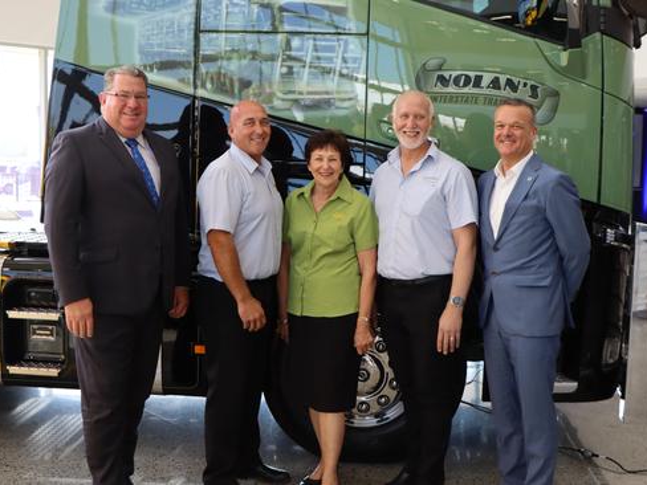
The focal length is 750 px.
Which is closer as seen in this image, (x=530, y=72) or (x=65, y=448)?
(x=530, y=72)

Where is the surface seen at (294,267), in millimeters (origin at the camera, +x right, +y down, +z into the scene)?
(-100, 86, 2648)

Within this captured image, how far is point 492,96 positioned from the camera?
276cm

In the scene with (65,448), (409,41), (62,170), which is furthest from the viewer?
(65,448)

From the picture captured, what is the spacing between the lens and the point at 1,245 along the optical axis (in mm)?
3206

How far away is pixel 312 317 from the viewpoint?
2617 mm

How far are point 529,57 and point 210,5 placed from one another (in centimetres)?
119

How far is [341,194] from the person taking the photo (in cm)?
257

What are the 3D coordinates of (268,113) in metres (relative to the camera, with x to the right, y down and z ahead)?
(-0.20, -0.48, 2.80)

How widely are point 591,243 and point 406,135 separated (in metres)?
0.89

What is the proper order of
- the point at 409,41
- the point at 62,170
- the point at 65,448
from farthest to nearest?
the point at 65,448, the point at 409,41, the point at 62,170

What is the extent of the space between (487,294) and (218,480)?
1.17 m

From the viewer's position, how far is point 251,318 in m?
2.58

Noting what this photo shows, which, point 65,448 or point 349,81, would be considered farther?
point 65,448

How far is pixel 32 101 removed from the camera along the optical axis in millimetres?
9456

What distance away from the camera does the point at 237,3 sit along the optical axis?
2.79 m

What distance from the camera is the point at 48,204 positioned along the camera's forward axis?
2.29 m

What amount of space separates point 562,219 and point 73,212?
4.99 feet

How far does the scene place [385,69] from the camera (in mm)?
2755

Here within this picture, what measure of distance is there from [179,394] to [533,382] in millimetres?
1375

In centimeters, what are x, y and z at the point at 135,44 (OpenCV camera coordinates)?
(-71, -75, 285)

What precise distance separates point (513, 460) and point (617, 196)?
1067 millimetres

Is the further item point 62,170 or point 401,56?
point 401,56
